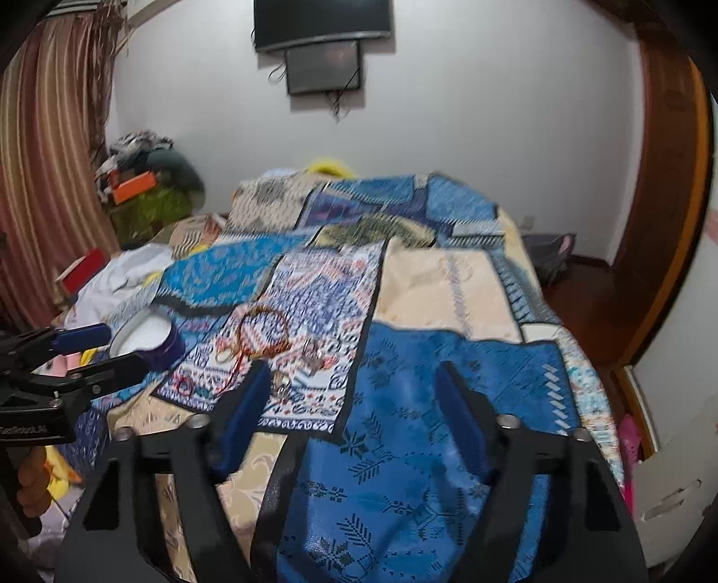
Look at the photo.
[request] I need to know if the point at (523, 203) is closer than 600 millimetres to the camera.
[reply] no
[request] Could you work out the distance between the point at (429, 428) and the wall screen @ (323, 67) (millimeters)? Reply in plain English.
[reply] Straight-line distance, the point at (429, 428) to the wall screen @ (323, 67): 1543 millimetres.
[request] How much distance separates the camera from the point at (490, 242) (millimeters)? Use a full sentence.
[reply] The depth at the point at (490, 242) is 550 millimetres.
